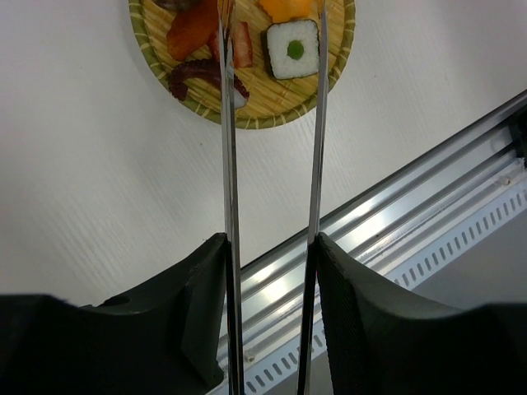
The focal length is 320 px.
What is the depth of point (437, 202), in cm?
35.8
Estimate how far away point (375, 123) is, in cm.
31.9
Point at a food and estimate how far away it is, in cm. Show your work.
Pixel: (290, 44)
Opposite edges: (288, 23), (294, 77)
Apparent span = √((294 - 288)² + (77 - 23)²) = 54 px
Real span ≈ 4.0 cm
Distance from the camera = focal length · real span / apparent span = 320 · 4.0 / 54 = 23.7 cm
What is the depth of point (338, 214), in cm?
33.0
